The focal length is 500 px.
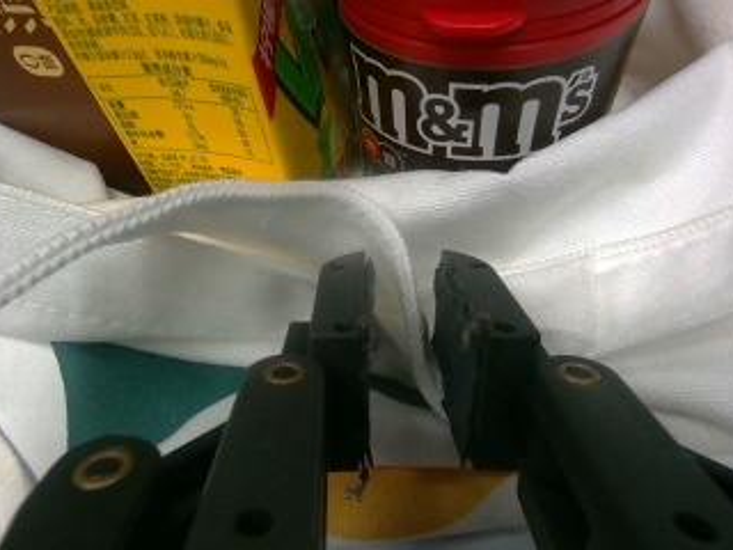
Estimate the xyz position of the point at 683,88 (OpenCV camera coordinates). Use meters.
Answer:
(0.065, -0.038, 0.103)

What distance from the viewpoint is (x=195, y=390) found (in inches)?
4.10

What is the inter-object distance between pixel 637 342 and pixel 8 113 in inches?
6.28

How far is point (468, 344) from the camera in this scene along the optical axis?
7.7 cm

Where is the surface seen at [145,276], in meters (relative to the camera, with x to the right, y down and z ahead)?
(-0.046, 0.000, 0.101)

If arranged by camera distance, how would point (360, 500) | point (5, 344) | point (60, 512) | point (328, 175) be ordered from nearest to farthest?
1. point (60, 512)
2. point (360, 500)
3. point (5, 344)
4. point (328, 175)

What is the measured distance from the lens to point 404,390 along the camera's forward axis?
0.325 ft

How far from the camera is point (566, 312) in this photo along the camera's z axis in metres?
0.090

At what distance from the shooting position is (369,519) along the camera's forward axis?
3.39 inches

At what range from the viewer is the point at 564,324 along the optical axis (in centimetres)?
9.0

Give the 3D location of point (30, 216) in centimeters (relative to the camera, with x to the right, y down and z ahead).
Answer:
(-6.1, -1.1, 8.8)

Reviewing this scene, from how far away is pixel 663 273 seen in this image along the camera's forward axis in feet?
0.336

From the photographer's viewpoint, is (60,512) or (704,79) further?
(704,79)

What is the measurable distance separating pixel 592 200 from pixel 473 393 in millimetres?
43

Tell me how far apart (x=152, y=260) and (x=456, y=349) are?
0.060 meters

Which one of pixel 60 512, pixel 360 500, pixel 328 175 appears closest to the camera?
pixel 60 512

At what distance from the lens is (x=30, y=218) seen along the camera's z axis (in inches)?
3.50

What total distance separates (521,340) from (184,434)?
6.7 centimetres

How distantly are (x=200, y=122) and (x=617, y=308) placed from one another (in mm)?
90

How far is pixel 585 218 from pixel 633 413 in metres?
0.042

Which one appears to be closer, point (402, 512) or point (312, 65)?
point (402, 512)

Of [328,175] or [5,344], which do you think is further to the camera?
[328,175]

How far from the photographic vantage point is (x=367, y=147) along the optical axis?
0.131m
